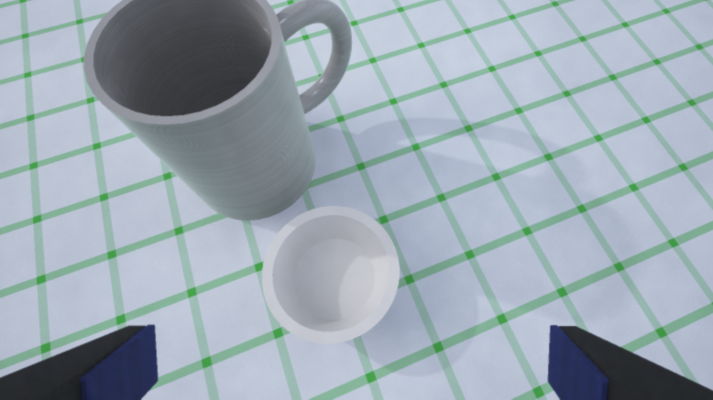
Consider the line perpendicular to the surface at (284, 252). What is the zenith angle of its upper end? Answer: roughly 69 degrees
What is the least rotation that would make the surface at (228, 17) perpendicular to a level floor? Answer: roughly 0 degrees
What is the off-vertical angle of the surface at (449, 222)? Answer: roughly 90 degrees
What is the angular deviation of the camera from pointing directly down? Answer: roughly 22 degrees
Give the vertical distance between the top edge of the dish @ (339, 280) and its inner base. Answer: roughly 1.6 cm
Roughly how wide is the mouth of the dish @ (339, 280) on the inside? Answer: roughly 5.0 cm
